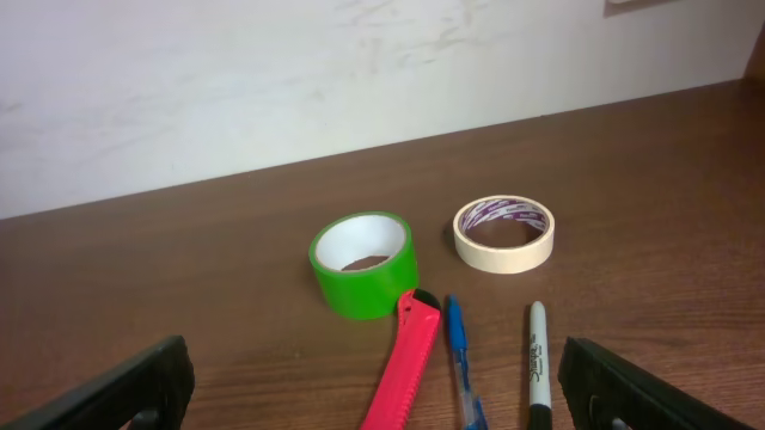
If the black-and-grey marker at [540, 411] started tipping sideways toward the green tape roll at [365, 234], which side of the black-and-grey marker at [540, 411], left or right as the camera sees it, would need a brace?

Left

If you ran a tape measure from the lens to each object, which of the green tape roll at [365, 234] or the blue pen at [469, 405] would give the smaller reading?

The blue pen

Which wording, closer to or farther from, turns 'the black-and-grey marker at [540, 411] is ___ the lens than the green tape roll at [365, 234]' into an incorrect statement?

Farther from

In a horizontally flipped copy of this photo, which side would the black-and-grey marker at [540, 411] be on compared with the green tape roll at [365, 234], left or right?

Left

If this photo were mirrored horizontally, on which side of the gripper would the blue pen at [469, 405] appear, left or right?

Left

